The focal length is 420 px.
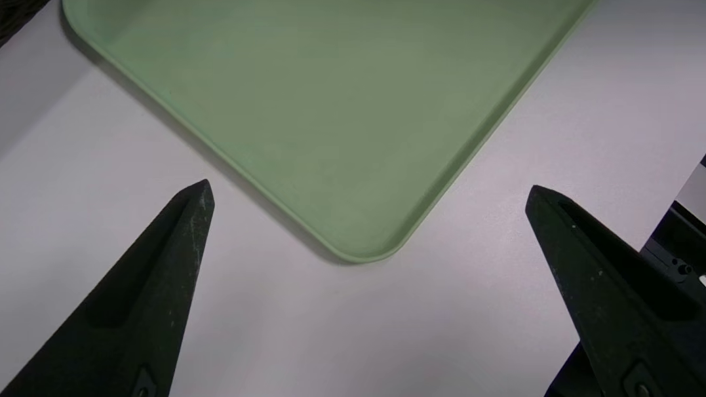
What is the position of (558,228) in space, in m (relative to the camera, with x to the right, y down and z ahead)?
(0.052, 0.008, 0.108)

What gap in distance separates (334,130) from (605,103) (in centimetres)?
20.7

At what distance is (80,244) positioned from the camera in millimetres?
248

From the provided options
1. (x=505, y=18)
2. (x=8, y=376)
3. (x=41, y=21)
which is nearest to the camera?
(x=8, y=376)

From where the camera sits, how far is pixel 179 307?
0.308 ft

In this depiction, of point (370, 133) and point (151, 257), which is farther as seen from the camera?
point (370, 133)

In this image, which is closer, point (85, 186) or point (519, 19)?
point (85, 186)

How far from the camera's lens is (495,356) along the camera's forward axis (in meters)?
0.282

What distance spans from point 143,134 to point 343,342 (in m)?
0.184

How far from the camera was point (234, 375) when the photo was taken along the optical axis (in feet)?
0.828

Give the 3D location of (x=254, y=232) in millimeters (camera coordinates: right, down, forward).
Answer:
(-63, 22, 267)

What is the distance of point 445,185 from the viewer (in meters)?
0.284

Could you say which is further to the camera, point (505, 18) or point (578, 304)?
point (505, 18)

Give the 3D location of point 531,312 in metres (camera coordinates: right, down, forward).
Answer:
(0.122, 0.078, 0.290)

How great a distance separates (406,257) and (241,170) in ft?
0.398

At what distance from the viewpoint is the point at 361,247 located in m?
0.274

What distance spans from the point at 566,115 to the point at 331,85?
174 millimetres

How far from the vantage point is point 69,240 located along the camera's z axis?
9.74 inches

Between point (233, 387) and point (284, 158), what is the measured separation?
146mm

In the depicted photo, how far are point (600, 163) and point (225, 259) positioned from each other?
0.900 feet

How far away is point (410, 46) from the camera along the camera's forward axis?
30.1cm

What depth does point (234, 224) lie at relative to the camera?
26.6 cm

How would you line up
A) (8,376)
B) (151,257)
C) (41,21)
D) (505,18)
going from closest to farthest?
(151,257) < (8,376) < (41,21) < (505,18)
